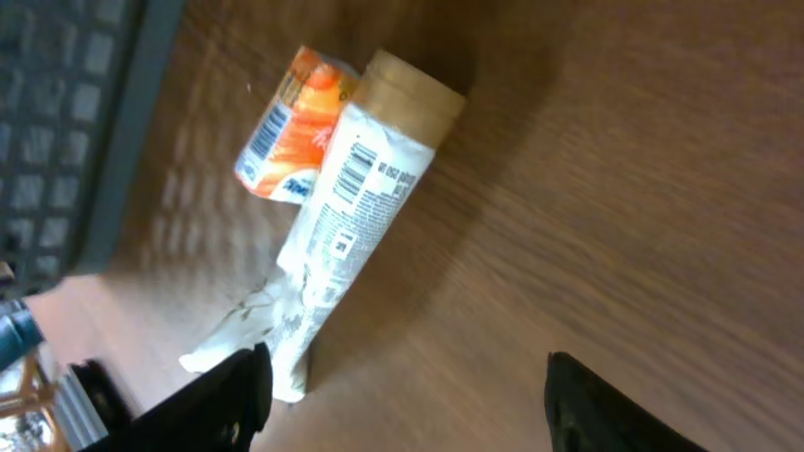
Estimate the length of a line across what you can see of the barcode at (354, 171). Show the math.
Real size ~ 2.4 cm
Opposite edges: (342, 196), (366, 148)
Size in the image = sqrt((366 - 342)**2 + (196 - 148)**2) = 54 px
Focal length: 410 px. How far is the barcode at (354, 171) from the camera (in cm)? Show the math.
Distance from the camera = focal length * real size / size in the image = 410 * 2.4 / 54 = 18.2 cm
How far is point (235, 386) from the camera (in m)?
0.077
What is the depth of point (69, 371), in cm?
38.2
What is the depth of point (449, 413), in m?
0.208
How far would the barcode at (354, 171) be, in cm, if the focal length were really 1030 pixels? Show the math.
Distance from the camera = focal length * real size / size in the image = 1030 * 2.4 / 54 = 45.8 cm
